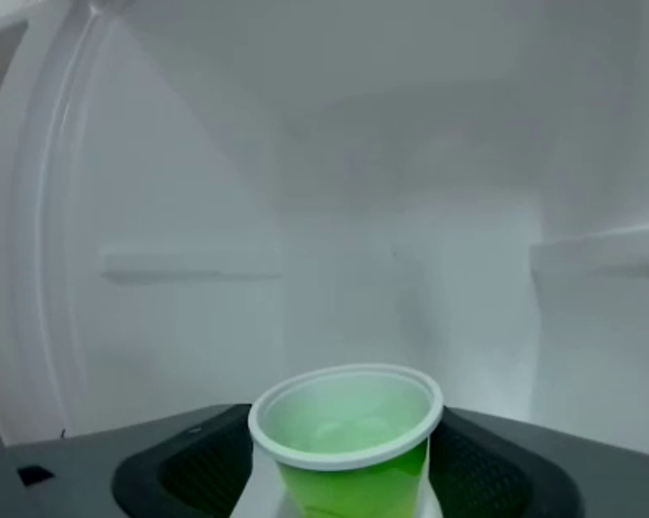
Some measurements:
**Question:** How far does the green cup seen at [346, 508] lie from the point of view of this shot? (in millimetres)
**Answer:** 57 millimetres

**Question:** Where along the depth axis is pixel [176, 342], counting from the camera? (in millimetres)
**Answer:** 133 millimetres

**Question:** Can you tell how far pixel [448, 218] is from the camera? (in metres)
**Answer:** 0.168 metres

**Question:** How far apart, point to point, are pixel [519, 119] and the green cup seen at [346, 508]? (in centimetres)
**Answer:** 23.6 centimetres

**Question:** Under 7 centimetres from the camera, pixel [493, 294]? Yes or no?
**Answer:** no

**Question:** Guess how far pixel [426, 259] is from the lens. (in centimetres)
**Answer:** 17.3 centimetres

